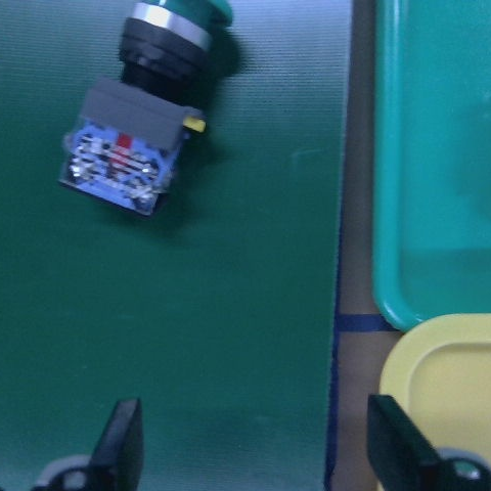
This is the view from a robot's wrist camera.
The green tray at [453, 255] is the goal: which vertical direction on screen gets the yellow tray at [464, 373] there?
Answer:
up
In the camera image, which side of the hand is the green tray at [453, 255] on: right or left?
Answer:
right
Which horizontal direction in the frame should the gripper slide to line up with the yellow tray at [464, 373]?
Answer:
right
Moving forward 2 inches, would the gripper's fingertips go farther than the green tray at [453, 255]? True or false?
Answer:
false
